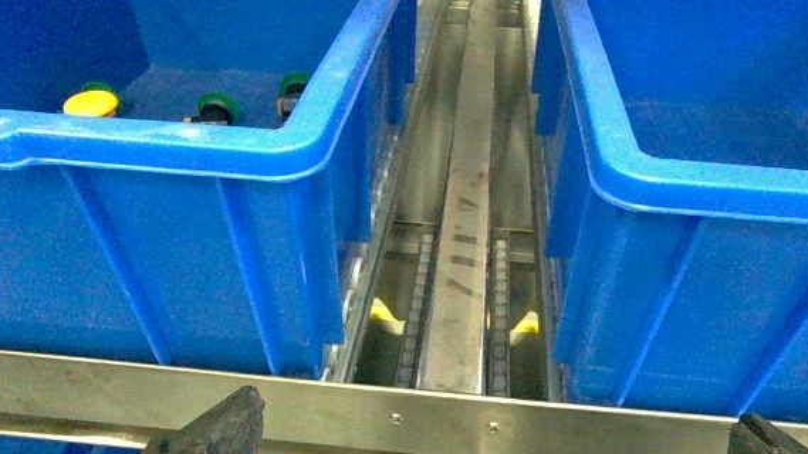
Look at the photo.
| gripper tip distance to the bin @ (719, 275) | 18.0 cm |
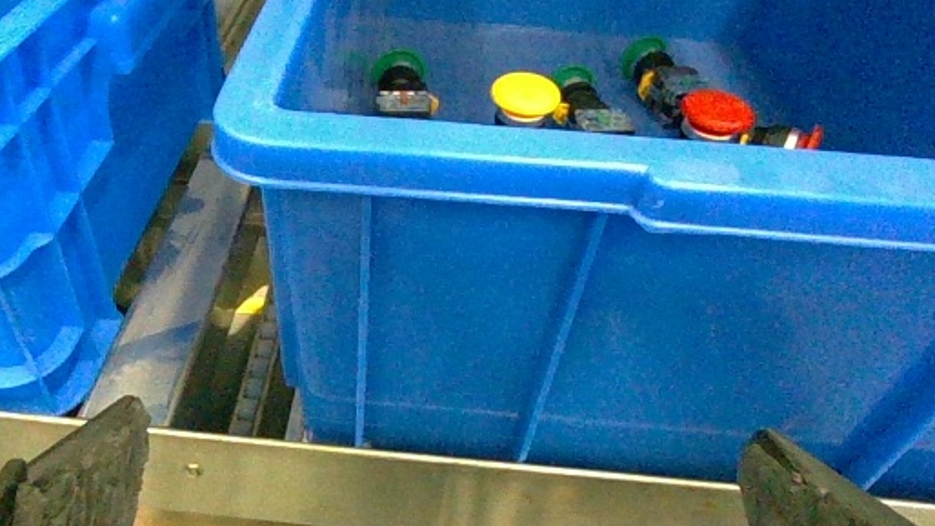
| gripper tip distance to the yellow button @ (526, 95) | 35.9 cm |
